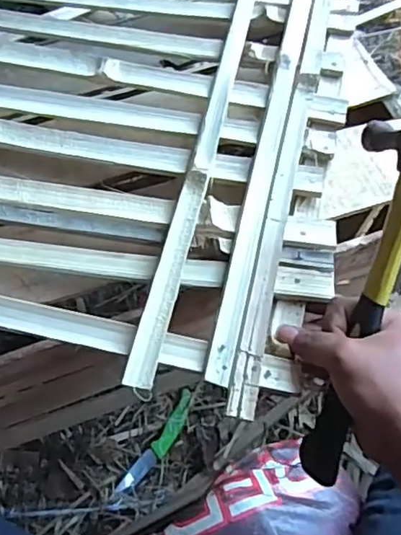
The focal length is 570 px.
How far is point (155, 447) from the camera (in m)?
0.780
